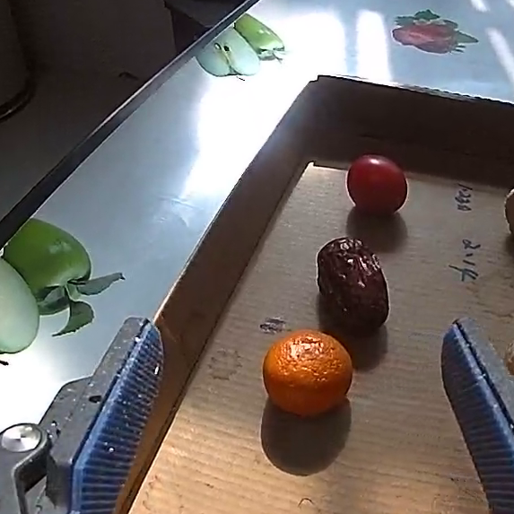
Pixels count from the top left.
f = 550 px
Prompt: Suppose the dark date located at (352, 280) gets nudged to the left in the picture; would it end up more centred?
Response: yes

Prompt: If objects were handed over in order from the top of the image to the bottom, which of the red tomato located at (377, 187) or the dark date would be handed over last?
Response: the dark date

